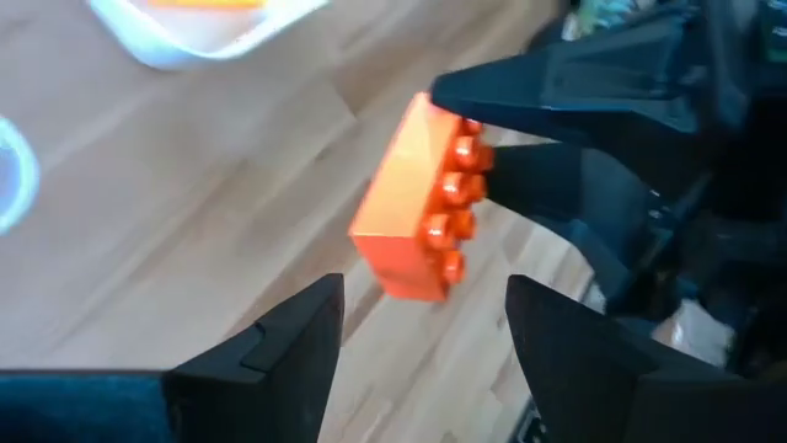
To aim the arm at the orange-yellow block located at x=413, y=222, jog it 0.2 in to the left and 0.7 in up.
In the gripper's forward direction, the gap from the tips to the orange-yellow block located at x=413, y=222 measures 0.3 in.
